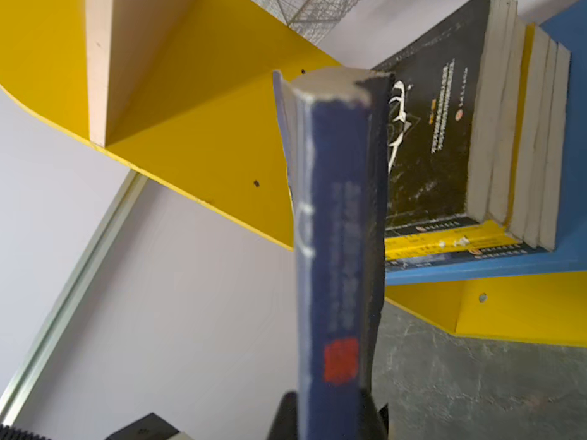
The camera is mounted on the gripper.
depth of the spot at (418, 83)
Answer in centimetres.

29

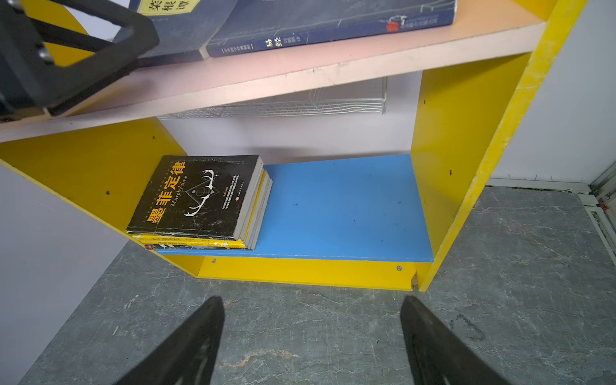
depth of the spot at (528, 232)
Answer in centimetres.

43

